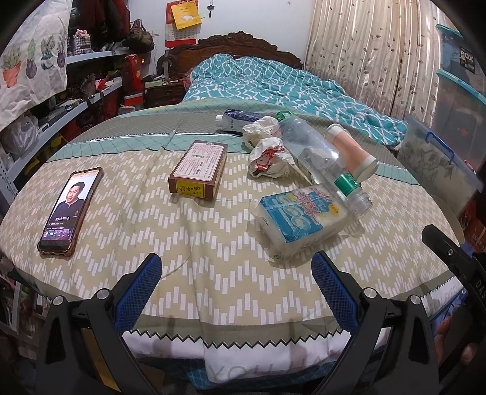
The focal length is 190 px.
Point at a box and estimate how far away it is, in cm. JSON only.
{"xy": [196, 176], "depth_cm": 22.9}
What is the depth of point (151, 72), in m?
1.681
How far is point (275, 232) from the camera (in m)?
0.181
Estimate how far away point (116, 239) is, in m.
0.182
